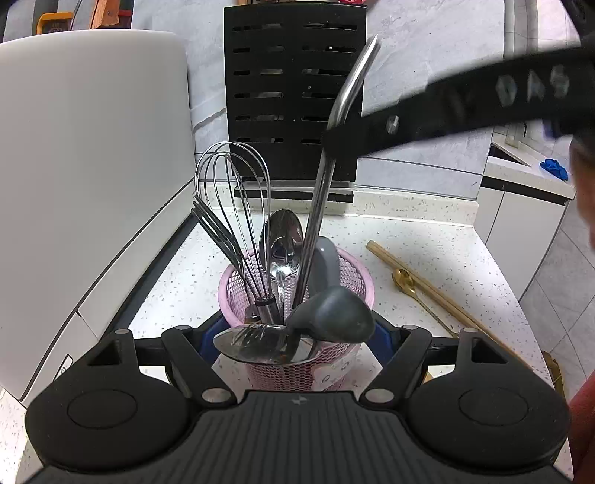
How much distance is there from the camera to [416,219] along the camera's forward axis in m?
0.392

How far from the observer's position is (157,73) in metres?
0.228

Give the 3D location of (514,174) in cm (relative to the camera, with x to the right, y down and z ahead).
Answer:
(78.8, -27.6, 76.7)

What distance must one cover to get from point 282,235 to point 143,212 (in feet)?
0.608

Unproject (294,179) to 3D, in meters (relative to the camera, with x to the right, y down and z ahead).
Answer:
(-0.008, -0.088, 0.342)

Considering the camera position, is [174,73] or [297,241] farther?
[174,73]

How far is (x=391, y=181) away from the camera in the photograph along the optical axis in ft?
1.242

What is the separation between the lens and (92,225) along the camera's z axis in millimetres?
183

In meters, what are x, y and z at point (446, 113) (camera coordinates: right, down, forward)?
(0.039, -0.036, 0.060)

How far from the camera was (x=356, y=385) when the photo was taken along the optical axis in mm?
196

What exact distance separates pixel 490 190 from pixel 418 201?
0.700 metres

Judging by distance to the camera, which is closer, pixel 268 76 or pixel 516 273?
pixel 268 76

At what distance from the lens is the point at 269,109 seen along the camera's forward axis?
0.288m

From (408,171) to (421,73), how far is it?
0.144m

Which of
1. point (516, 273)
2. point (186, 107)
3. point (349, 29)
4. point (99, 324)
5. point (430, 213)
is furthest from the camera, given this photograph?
point (516, 273)

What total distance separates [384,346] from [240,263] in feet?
0.281

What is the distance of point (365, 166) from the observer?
37.0cm

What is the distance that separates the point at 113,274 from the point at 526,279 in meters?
1.539

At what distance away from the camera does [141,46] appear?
18.4 centimetres

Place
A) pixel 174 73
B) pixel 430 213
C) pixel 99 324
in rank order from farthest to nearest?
1. pixel 430 213
2. pixel 174 73
3. pixel 99 324

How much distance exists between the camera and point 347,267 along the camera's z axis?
0.170 m

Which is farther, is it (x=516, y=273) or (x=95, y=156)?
(x=516, y=273)

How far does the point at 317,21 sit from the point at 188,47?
0.612ft
